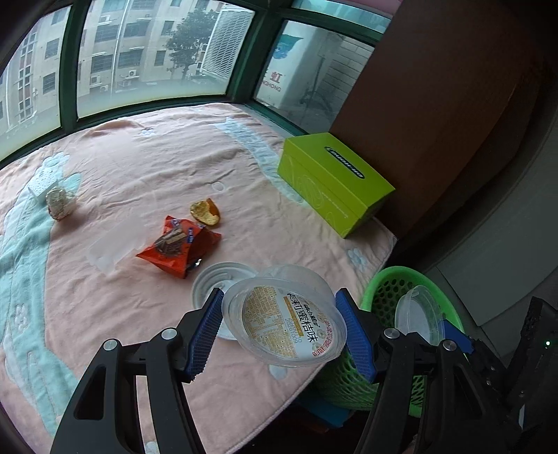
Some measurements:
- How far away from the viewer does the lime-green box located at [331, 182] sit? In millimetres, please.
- 354 millimetres
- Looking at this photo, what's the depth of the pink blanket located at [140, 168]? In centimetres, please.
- 32.6 centimetres
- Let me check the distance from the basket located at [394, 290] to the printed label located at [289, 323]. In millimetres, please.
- 345 millimetres
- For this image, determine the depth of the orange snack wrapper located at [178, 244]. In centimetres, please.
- 23.5 centimetres
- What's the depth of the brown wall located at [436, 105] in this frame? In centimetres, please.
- 27.6 centimetres
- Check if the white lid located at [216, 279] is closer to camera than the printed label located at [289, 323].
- no
